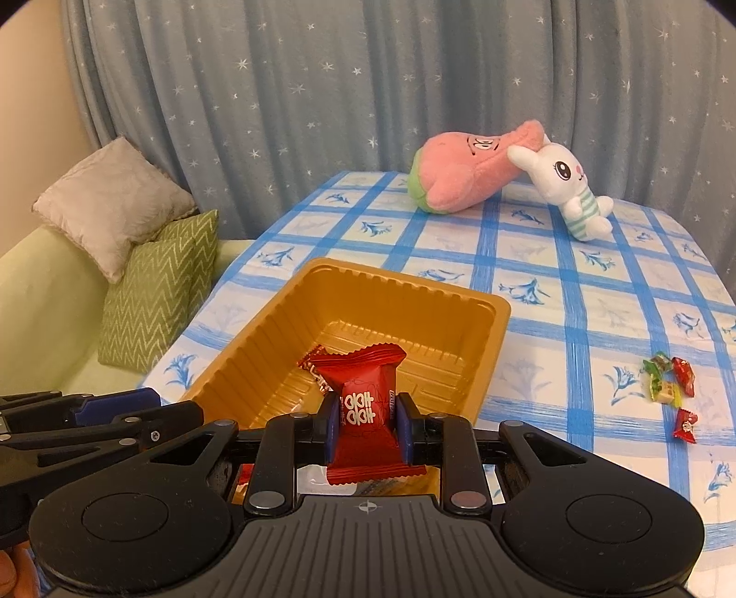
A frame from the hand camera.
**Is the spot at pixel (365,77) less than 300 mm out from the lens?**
no

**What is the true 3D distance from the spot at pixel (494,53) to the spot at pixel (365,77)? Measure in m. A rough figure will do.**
0.29

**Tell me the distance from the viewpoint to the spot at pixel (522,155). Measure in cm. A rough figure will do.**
41

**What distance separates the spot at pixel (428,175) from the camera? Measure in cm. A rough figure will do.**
49

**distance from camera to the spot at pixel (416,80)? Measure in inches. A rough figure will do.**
24

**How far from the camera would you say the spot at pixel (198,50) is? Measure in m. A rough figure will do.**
0.68

